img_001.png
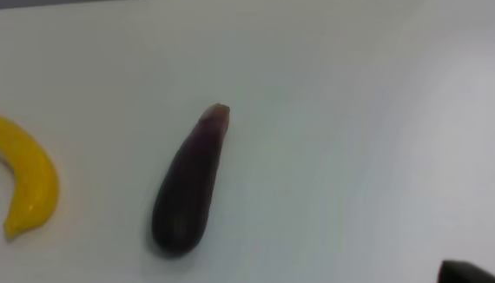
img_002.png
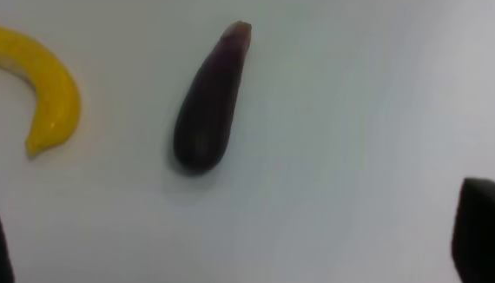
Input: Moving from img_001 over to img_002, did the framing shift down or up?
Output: down
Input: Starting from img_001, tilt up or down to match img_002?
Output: down
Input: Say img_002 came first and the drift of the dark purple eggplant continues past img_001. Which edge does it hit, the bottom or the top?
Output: the bottom
